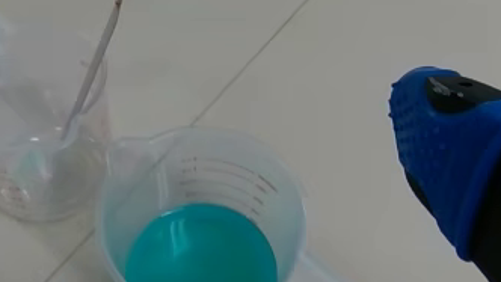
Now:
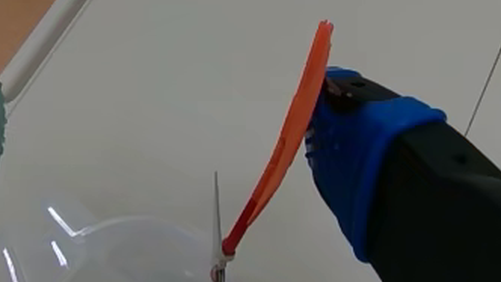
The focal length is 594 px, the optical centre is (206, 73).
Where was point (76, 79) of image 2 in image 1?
out of view
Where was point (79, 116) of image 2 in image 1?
out of view
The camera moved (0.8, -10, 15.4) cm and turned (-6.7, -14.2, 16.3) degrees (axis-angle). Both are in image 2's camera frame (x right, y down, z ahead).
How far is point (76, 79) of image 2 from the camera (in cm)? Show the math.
In image 1: out of view, so can't triangulate
Depth by eye ~ 37.2 cm
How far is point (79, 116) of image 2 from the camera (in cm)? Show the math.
In image 1: out of view, so can't triangulate
Depth by eye ~ 35.5 cm
